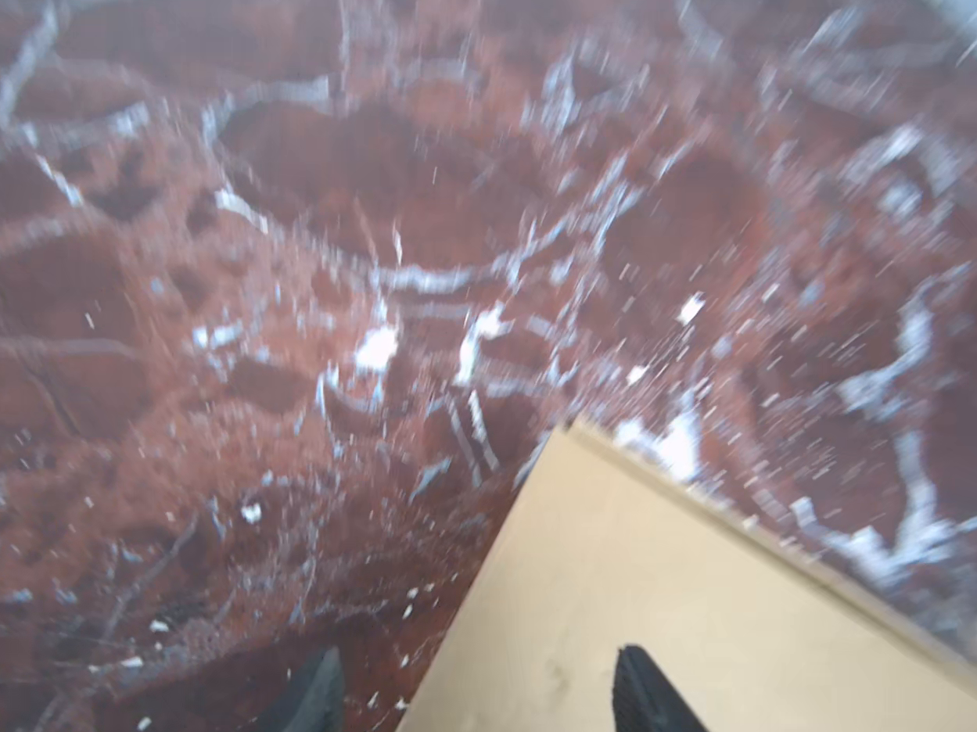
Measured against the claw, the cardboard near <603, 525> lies right.
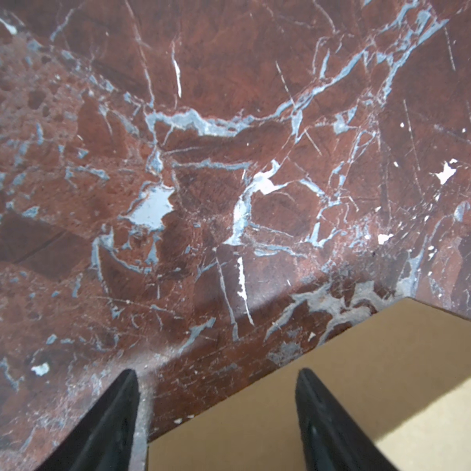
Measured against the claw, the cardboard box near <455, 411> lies right.
